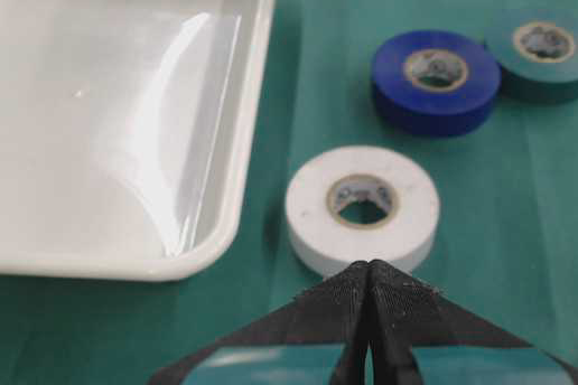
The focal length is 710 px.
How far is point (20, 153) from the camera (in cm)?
38.1
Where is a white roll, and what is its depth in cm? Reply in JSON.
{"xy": [359, 246], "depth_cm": 33.4}
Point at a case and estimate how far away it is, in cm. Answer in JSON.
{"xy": [113, 125], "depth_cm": 39.9}
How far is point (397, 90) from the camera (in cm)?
40.4
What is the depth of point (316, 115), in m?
0.413
